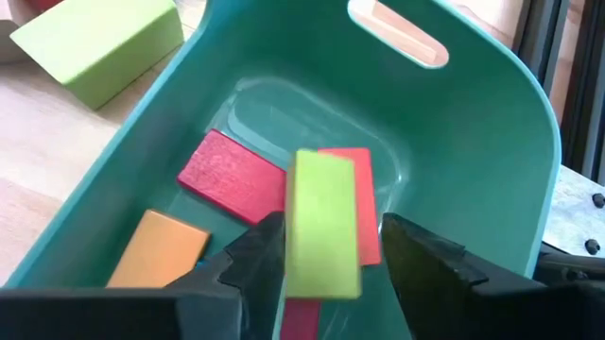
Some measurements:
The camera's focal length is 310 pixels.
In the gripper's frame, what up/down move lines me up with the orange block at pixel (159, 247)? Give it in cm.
down 2

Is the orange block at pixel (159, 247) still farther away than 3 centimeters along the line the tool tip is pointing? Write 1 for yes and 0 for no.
0

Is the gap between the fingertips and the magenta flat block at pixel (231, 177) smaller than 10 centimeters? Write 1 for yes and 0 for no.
1

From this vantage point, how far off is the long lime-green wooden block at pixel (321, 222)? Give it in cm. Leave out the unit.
12

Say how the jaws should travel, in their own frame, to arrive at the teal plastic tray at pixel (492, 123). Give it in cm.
right 7, up 3 and forward 3

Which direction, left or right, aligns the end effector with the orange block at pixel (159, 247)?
left

